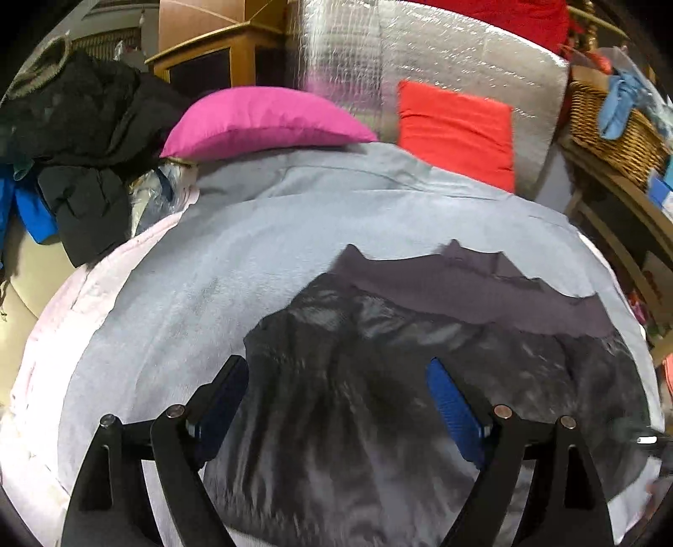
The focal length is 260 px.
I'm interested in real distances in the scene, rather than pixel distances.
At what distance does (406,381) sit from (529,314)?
0.656 feet

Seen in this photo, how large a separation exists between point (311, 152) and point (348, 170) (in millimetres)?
88

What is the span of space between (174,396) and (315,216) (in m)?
0.337

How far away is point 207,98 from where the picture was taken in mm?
345

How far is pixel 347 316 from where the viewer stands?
10.21 inches

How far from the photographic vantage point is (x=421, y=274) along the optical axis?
30.5cm

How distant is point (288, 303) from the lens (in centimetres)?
29.0

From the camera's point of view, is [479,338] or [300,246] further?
[300,246]

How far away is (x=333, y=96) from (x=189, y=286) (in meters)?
0.849

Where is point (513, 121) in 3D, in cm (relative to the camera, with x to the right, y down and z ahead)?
(64.0, -59.4, 61.3)

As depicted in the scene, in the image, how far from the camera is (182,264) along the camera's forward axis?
0.334 meters

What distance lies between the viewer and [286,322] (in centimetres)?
24.8

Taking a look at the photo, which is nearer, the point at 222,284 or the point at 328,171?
the point at 222,284

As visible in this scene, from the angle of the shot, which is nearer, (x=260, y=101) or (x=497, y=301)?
(x=497, y=301)

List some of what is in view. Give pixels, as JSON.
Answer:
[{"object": "dark shiny quilted garment", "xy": [379, 379]}]

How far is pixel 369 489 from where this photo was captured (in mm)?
143

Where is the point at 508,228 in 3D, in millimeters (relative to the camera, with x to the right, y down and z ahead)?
(358, -122, 438)

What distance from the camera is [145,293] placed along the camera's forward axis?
0.968ft
